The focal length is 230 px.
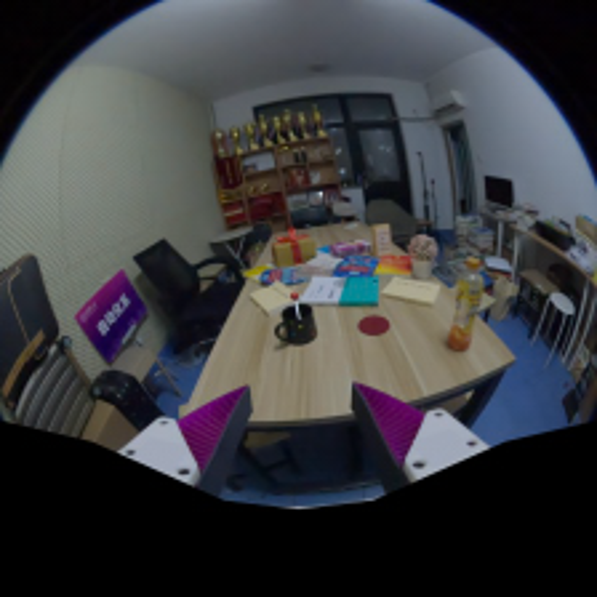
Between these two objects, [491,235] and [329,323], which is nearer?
[329,323]

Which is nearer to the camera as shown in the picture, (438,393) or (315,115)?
(438,393)

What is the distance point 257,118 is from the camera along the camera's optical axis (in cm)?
283.2

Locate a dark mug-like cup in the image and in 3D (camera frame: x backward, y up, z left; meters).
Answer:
[297,326], at (-0.600, -0.075, 0.004)

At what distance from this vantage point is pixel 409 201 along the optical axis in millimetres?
3408

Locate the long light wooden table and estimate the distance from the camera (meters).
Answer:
(334,361), 0.541 meters

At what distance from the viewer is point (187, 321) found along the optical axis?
1.491 metres

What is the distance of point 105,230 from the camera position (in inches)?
45.35

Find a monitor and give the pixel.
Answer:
(499, 193)

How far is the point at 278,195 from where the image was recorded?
3.266 metres

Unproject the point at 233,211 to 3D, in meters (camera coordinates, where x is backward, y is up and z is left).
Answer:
(-3.362, 1.329, 1.016)

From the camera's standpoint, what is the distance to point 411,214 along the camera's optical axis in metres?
3.506

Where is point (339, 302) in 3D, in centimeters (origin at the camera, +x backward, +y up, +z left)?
(-76.1, -1.7, -13.5)

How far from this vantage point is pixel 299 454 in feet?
3.138

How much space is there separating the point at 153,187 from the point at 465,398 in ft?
8.625

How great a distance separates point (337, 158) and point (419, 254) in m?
3.143

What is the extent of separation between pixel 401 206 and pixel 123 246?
12.738ft

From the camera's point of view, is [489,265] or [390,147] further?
[390,147]

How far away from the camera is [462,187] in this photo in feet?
10.083

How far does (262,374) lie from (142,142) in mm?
2267
